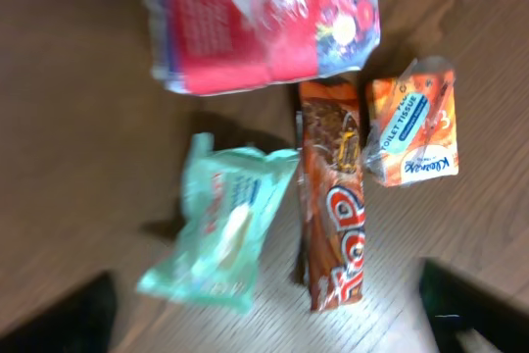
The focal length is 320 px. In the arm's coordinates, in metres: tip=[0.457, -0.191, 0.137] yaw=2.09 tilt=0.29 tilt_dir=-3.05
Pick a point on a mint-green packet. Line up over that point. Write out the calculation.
Mint-green packet: pixel (235, 180)
Spot straight below the gripper: (239, 202)
Error right in the image ~ -0.002 m
Error up in the image ~ 0.014 m
Image right, in the arm's axes = (cos(yaw), sin(yaw)) = (cos(2.09), sin(2.09)) = (-0.496, 0.868)
Image up, in the arm's axes = (-sin(yaw), cos(yaw)) = (-0.868, -0.496)
Move = error right * image right + error up * image up = -0.002 * (-0.496, 0.868) + 0.014 * (-0.868, -0.496) = (-0.011, -0.009) m
New position = tip + move = (0.457, -0.191) + (-0.011, -0.009) = (0.446, -0.200) m
Distance to move = sqrt((-0.011)**2 + (-0.009)**2) = 0.014 m
Lined up already (within 0.02 m)? 0.014 < 0.02, so yes
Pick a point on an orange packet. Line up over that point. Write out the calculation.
Orange packet: pixel (411, 151)
Spot straight below the gripper: (239, 202)
Error right in the image ~ 0.117 m
Error up in the image ~ 0.032 m
Image right, in the arm's axes = (cos(yaw), sin(yaw)) = (cos(2.09), sin(2.09)) = (-0.496, 0.868)
Image up, in the arm's axes = (-sin(yaw), cos(yaw)) = (-0.868, -0.496)
Move = error right * image right + error up * image up = 0.117 * (-0.496, 0.868) + 0.032 * (-0.868, -0.496) = (-0.086, 0.086) m
New position = tip + move = (0.457, -0.191) + (-0.086, 0.086) = (0.371, -0.105) m
Distance to move = sqrt((-0.086)**2 + 0.086**2) = 0.122 m
Lined up already (within 0.02 m)? 0.122 >= 0.02, so no
